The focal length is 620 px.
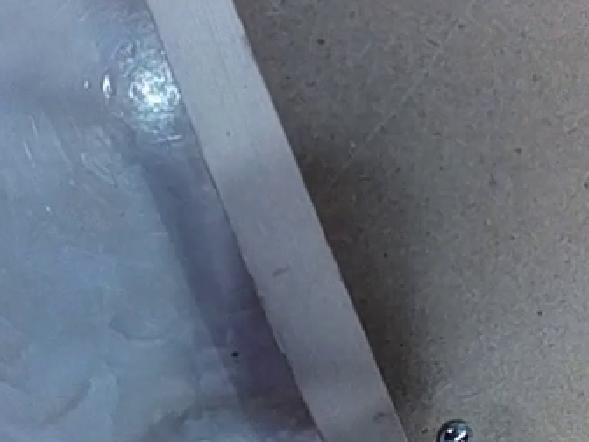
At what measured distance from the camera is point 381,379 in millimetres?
116

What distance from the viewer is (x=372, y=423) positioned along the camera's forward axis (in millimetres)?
117

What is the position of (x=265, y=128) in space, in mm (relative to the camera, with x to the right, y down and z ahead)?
(-5, -17, 111)

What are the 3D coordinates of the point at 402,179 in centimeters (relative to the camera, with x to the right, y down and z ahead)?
(2.2, -0.8, 12.3)

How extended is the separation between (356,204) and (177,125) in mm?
41

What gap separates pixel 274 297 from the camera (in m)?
0.11

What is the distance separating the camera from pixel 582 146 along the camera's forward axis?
0.411 ft

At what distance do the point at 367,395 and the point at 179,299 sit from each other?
0.04m

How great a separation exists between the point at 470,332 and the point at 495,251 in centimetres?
1.8

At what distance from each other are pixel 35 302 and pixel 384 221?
0.08 m

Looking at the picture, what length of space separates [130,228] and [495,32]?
8.8cm

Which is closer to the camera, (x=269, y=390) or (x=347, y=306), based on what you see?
(x=347, y=306)

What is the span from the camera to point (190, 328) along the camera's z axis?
132mm

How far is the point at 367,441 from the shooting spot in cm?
11.7

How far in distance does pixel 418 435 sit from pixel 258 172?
2.65 inches

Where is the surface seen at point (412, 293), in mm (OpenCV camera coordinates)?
(24, 15, 125)

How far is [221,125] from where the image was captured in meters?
0.11

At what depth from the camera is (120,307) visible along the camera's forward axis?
0.13 meters

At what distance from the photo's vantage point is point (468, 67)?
0.400 feet
